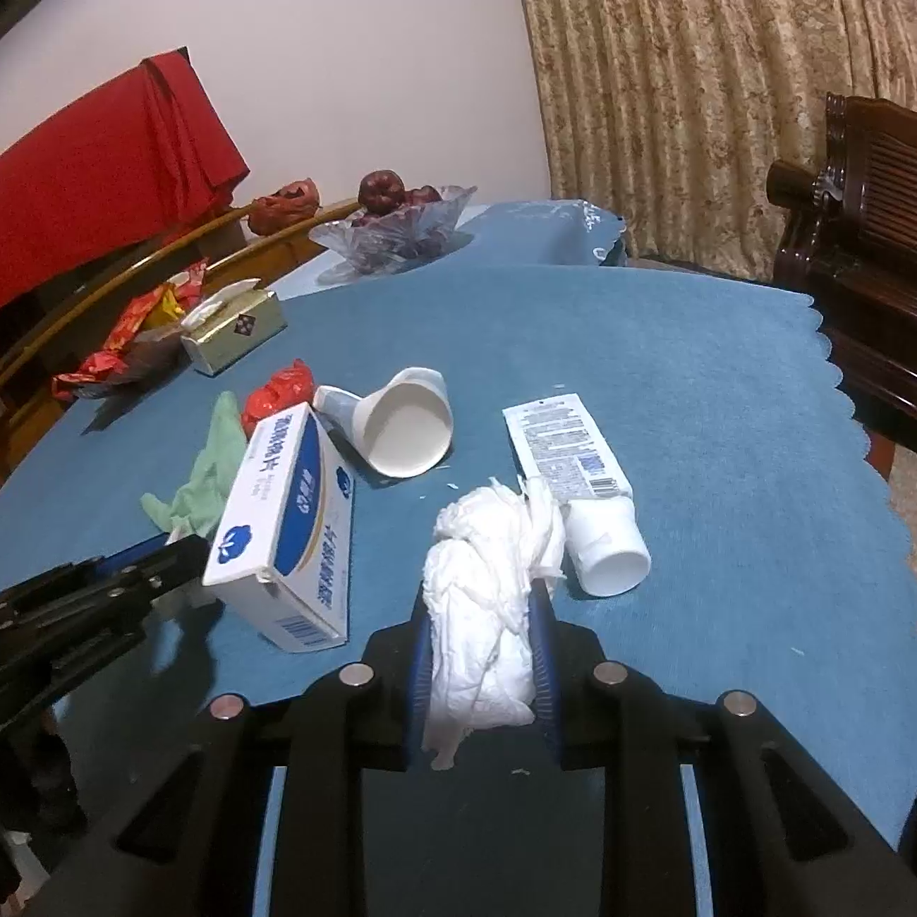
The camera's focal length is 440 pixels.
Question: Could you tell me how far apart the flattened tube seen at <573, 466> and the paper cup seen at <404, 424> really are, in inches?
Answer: ~3 in.

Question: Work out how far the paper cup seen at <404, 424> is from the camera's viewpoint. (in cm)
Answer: ~21 cm.

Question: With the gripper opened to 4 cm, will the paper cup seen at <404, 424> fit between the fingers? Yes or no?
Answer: No.

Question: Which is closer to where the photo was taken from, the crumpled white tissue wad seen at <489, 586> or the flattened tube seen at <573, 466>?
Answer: The crumpled white tissue wad.

